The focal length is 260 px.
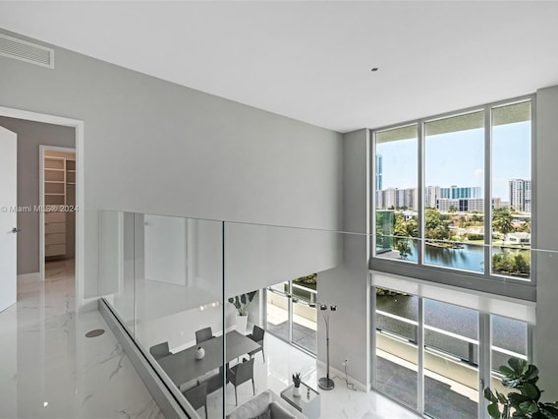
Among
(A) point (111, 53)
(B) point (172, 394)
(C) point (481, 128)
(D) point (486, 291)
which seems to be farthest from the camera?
(C) point (481, 128)

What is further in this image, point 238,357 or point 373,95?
point 373,95

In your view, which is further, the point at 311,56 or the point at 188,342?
the point at 311,56

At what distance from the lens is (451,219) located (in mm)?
4266

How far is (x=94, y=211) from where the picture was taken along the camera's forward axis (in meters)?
2.42

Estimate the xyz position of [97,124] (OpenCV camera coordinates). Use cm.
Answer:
(-175, -82, 246)

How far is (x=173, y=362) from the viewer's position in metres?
1.54

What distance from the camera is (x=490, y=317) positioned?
2.78m

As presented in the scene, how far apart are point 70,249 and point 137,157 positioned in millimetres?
3620

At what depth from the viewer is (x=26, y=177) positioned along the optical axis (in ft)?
12.3

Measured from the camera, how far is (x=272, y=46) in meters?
2.39

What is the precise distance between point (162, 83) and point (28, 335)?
2674 mm

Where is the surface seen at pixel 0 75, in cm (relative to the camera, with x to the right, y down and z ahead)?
(-223, -107, 200)

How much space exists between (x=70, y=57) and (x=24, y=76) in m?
0.41

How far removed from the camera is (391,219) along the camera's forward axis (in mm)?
4975

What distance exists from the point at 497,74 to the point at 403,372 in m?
4.26

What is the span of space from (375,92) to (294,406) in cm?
395

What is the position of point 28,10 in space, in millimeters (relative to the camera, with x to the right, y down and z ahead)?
(-1827, -1450, 1836)

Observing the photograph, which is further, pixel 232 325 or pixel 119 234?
pixel 119 234

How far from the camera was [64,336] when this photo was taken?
197 centimetres

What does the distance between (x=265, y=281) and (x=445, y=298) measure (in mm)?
2317

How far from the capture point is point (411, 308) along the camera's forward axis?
4.01 m

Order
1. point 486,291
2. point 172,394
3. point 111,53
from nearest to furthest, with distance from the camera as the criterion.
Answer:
1. point 172,394
2. point 111,53
3. point 486,291
